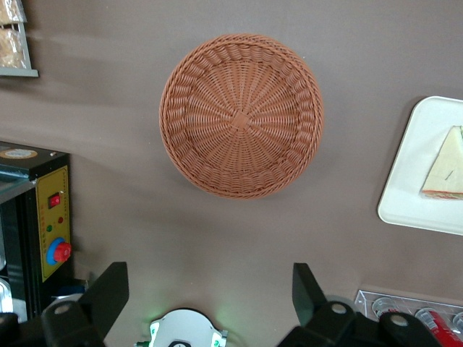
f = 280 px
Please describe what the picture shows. The picture shows a round woven item on a plain grey surface, with a pale wedge-shaped item on a white plate to the right, a black machine with a yellow control panel to the left, and dark gripper fingers at the bottom.
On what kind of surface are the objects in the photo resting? The objects are resting on a plain, greyish surface.
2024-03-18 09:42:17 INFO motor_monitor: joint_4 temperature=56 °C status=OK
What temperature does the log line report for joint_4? The log line reports a temperature of 56 °C for joint_4.
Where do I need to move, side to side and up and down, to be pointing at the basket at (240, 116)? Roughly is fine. right 1 in / up 4 in
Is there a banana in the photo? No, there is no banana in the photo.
